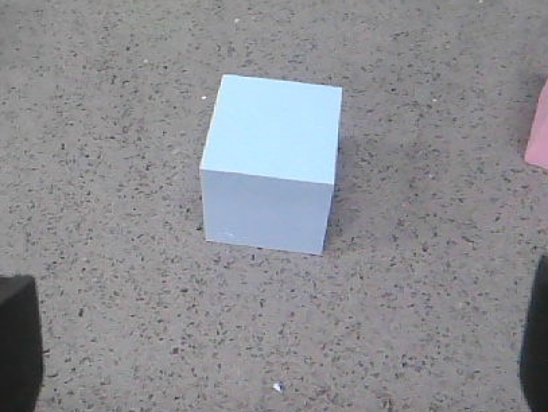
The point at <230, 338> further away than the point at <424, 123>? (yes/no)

No

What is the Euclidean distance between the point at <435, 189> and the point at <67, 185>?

0.20 m

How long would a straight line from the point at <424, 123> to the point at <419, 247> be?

0.09 m

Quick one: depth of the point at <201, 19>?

0.44 m

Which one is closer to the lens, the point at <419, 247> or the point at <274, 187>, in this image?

The point at <274, 187>

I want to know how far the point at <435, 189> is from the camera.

0.36 m

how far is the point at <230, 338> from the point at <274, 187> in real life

0.07 m

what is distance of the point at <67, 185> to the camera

0.36 m

